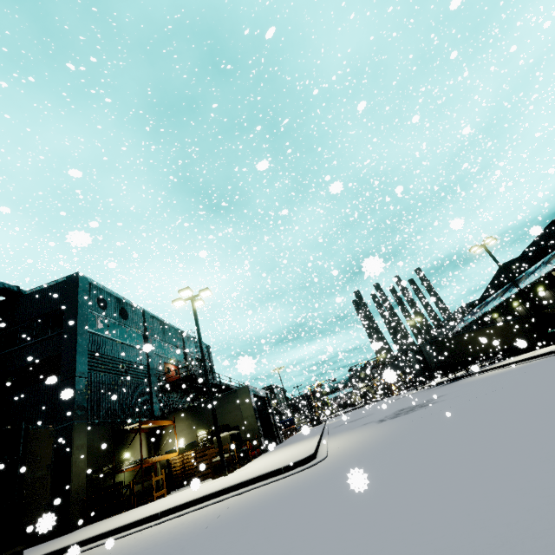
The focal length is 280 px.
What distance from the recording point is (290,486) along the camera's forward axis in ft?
22.9

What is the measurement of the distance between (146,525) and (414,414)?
36.8ft

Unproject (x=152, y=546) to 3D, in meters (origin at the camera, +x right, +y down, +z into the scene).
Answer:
(-2.75, 5.92, 6.10)

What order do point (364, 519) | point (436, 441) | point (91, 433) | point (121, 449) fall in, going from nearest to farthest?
1. point (364, 519)
2. point (436, 441)
3. point (91, 433)
4. point (121, 449)

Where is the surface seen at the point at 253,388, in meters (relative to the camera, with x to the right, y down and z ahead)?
(-2.10, 9.72, 24.41)

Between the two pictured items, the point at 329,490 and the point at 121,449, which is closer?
the point at 329,490

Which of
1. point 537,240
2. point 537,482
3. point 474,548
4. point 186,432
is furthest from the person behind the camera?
point 537,240

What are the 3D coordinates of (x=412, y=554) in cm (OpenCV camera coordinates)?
(117, 241, 241)

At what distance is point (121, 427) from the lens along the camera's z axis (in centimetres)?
1781

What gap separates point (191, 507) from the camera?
897 centimetres

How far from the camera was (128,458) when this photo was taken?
18.5 meters

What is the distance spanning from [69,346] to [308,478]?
17169mm

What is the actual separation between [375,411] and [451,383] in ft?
26.4

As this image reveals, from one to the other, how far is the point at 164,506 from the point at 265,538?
867 centimetres

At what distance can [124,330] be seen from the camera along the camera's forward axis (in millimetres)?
23312

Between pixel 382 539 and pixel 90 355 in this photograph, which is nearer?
pixel 382 539

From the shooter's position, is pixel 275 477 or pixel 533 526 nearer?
pixel 533 526

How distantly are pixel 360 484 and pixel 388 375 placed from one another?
1747 mm

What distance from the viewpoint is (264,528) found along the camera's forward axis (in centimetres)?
452

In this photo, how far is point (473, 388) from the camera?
15289 millimetres

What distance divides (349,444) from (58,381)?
56.0 ft

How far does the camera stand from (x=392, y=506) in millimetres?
3580

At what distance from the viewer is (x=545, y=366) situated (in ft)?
42.4
